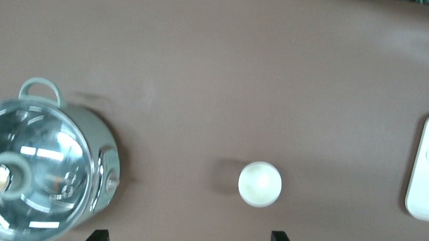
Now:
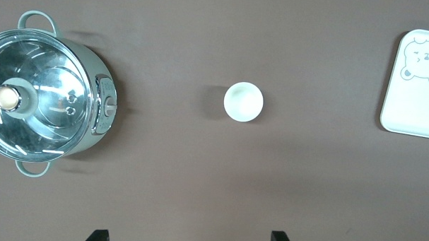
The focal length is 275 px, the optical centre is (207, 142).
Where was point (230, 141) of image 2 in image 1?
[241, 219]
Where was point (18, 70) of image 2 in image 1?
[13, 136]
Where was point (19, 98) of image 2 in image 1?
[10, 177]
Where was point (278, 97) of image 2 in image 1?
[295, 173]
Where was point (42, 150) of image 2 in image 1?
[33, 227]
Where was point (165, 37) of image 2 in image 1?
[176, 105]
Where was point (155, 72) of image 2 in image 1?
[163, 140]
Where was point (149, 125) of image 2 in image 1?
[153, 197]
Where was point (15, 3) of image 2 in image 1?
[20, 62]
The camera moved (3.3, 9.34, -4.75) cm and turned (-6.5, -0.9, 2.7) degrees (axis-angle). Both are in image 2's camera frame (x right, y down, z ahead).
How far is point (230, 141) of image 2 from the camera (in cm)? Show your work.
Same point in image 1: (241, 219)
Lens distortion: small
With the camera's turn undone = (241, 219) rotated by (6.5, 0.9, -2.7) degrees = (247, 185)
Disparity in y = 185 - 141 = 44 px
Pixels from centre = 185 - 142 = 43 px
Depth = (focal length × move down - pixels from centre × move ahead) / disparity = (275 × 9.34 - 43 × (-4.75)) / 44 = (2568.5 - (-204.25)) / 44 = 2772.75 / 44 = 63.0 cm
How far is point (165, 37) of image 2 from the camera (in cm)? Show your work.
Same point in image 1: (176, 105)
Lens distortion: small
With the camera's turn undone = (176, 105) rotated by (6.5, 0.9, -2.7) degrees = (177, 74)
Disparity in y = 74 - 37 = 37 px
Pixels from centre = 74 - 142 = -68 px
Depth = (focal length × move down - pixels from centre × move ahead) / disparity = (275 × 9.34 - (-68) × (-4.75)) / 37 = (2568.5 - 323) / 37 = 2245.5 / 37 = 60.7 cm
